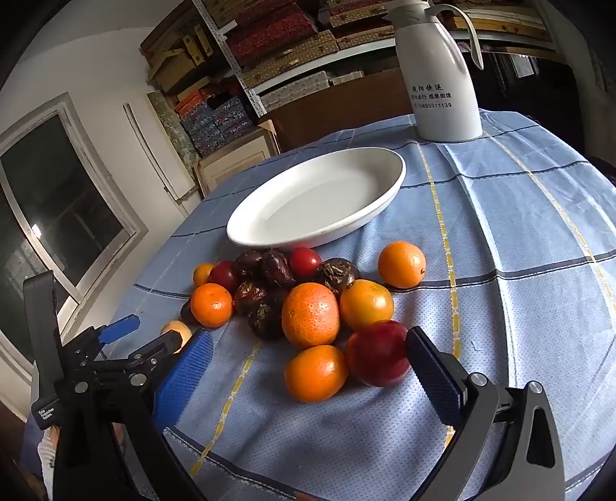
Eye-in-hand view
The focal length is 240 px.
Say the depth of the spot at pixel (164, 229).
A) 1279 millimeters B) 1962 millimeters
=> A
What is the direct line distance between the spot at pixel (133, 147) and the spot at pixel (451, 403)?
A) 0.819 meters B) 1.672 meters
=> B
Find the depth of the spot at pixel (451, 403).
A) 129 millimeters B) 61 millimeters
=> B
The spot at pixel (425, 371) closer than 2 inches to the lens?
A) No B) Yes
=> A
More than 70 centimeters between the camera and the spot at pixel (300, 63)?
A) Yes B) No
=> A
